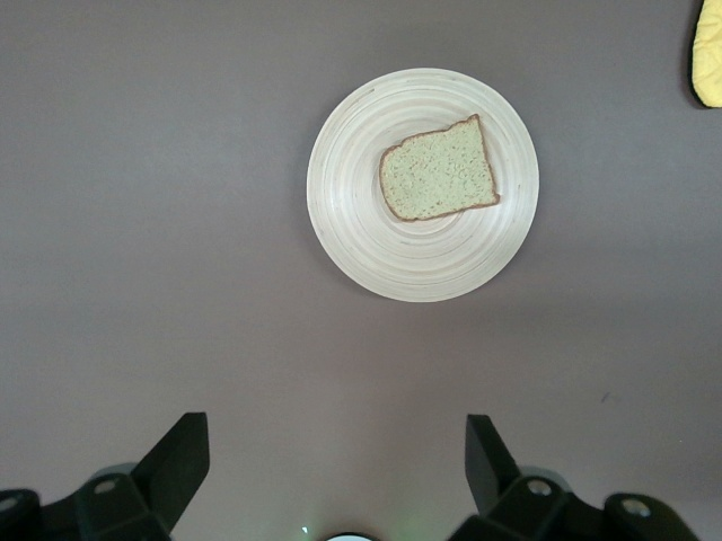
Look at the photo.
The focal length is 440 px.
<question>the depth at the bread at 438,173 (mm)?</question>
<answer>570 mm</answer>
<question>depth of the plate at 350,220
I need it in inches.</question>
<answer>23.5 in</answer>
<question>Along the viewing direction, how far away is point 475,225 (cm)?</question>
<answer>59.1 cm</answer>
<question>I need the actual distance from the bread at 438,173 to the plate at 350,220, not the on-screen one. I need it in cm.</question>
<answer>13.2 cm</answer>
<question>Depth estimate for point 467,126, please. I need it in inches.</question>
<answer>21.7 in</answer>
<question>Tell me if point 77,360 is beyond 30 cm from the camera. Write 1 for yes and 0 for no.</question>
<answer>1</answer>
